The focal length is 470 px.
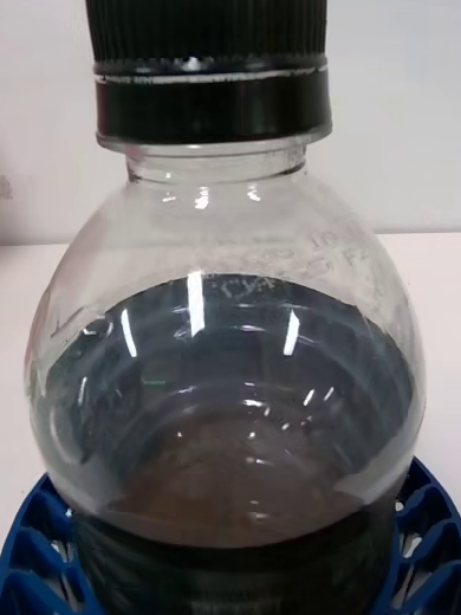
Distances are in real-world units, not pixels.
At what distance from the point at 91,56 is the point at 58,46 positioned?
2.0cm

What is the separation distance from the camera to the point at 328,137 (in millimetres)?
307

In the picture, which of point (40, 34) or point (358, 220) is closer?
point (40, 34)

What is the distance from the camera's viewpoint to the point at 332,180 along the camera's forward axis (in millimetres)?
327

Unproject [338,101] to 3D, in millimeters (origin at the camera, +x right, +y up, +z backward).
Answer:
(70, 133, -292)

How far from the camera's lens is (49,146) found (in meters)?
0.317

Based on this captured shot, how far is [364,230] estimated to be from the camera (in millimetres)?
333

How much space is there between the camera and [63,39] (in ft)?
0.897

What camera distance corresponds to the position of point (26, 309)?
0.299 meters

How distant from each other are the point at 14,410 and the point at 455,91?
1.042 feet

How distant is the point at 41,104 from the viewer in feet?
0.979

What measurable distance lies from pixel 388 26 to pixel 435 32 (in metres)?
0.028

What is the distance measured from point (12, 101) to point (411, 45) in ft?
0.834

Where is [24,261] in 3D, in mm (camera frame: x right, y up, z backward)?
(-154, 34, -345)

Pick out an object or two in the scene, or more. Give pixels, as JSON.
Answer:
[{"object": "ribbed cap", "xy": [206, 26]}, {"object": "bottle", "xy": [226, 381]}]

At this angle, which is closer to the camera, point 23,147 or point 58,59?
point 58,59

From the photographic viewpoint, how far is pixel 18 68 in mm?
284

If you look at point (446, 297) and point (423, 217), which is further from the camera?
point (423, 217)
